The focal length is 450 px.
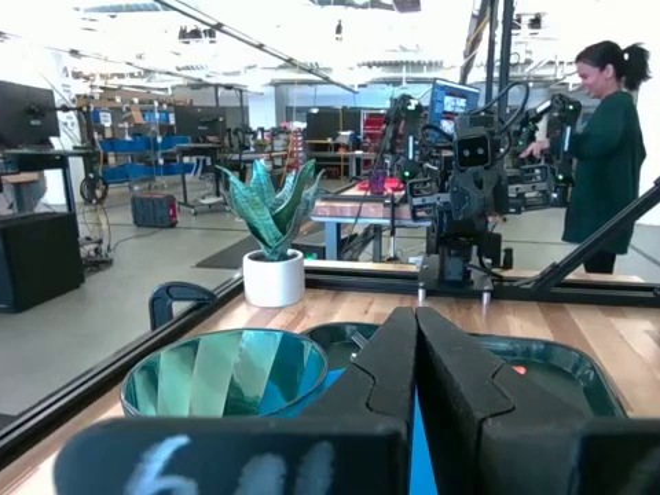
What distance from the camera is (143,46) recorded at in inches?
188.67

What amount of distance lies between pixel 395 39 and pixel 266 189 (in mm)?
4493

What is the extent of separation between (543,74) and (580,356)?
15.905ft

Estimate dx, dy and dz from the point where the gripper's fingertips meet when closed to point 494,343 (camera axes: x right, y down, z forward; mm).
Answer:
(182, 99, 425)

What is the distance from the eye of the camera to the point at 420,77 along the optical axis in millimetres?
4700

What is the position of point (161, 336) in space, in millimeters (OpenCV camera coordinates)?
(-214, 114, 594)

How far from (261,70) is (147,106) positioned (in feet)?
4.160

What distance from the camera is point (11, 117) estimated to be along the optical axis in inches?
135.09

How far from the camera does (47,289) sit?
10.628 feet

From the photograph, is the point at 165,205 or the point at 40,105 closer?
the point at 40,105

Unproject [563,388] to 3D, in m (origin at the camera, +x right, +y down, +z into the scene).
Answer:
(0.251, 0.152, 0.452)

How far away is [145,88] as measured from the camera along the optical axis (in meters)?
5.109

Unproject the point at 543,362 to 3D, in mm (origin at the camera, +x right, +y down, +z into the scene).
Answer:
(255, 137, 504)

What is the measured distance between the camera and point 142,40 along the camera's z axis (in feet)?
15.666

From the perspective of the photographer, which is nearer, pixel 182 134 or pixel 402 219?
pixel 402 219

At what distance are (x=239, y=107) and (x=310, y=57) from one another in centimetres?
96.8

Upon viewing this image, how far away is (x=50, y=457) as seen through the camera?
1.310ft

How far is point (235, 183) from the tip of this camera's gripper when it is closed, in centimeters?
58.8

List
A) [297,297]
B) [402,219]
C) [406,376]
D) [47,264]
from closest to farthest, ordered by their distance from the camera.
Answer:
1. [406,376]
2. [297,297]
3. [402,219]
4. [47,264]

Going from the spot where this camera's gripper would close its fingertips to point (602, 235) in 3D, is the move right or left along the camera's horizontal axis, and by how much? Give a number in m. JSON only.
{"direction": "right", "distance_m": 0.408}

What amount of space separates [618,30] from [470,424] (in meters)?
5.241

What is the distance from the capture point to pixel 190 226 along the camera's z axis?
514.4 cm

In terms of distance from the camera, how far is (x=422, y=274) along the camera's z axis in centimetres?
78.8

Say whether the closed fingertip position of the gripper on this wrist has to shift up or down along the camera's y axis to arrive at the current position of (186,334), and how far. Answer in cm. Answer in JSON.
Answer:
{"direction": "down", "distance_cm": 9.9}

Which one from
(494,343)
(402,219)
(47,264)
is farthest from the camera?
(47,264)

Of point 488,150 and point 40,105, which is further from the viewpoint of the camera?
point 40,105

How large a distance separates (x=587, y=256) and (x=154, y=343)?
0.644 meters
